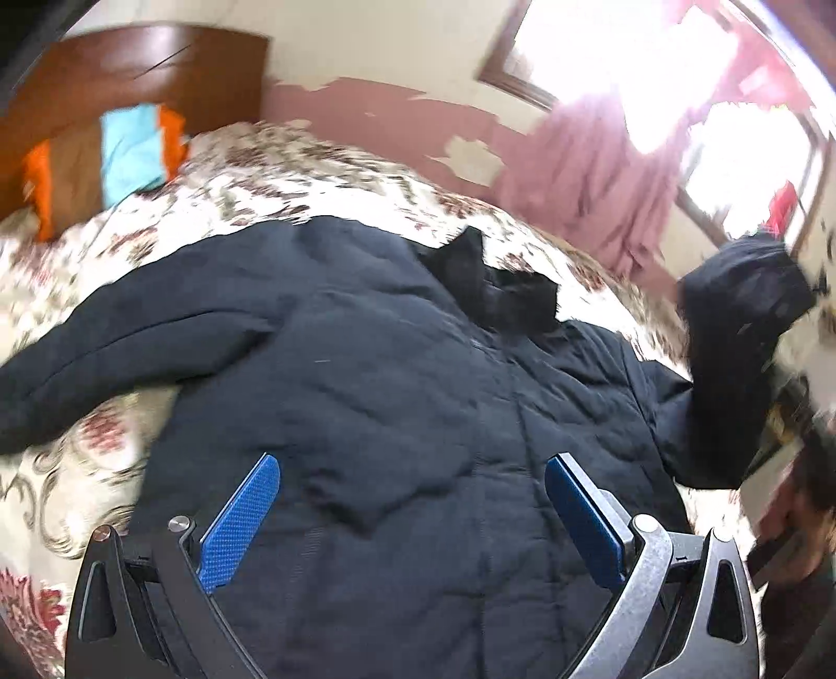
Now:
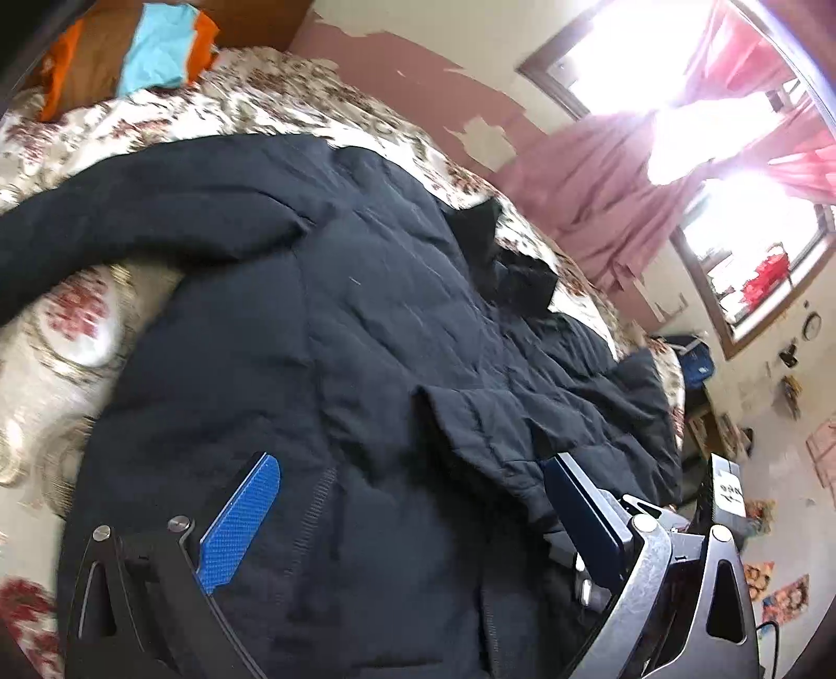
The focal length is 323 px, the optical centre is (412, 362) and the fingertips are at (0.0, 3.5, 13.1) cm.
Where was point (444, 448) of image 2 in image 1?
[432, 489]
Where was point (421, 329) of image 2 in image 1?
[400, 384]
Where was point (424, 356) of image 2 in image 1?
[407, 409]
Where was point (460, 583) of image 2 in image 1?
[457, 613]
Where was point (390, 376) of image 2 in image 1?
[367, 438]
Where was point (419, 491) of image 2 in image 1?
[409, 535]
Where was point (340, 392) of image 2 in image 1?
[318, 464]
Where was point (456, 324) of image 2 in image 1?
[443, 367]
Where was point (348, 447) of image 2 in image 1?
[333, 508]
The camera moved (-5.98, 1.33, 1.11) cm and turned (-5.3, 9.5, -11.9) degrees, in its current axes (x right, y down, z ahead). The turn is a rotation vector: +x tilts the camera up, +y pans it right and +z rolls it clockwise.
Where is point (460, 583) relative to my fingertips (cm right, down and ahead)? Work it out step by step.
Match in image 1: (457, 613)
Lens distortion: too large to triangulate
Estimated depth ≈ 14.5 cm
Right of the camera ≈ 2.6 cm
Down from the camera ≈ 12.0 cm
Offset = (right, down, depth) − fingertips = (2.6, 12.0, 14.5) − (0.0, 3.5, 13.1) = (2.6, 8.5, 1.4) cm
Between the fingers? no
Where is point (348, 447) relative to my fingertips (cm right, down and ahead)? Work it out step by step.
Match in image 1: (333, 508)
Lens distortion: too large to triangulate
Estimated depth ≈ 16.2 cm
Right of the camera ≈ -3.3 cm
Down from the camera ≈ 4.4 cm
Offset = (right, down, depth) − fingertips = (-3.3, 4.4, 16.2) − (0.0, 3.5, 13.1) = (-3.3, 0.9, 3.1) cm
Between the fingers? no
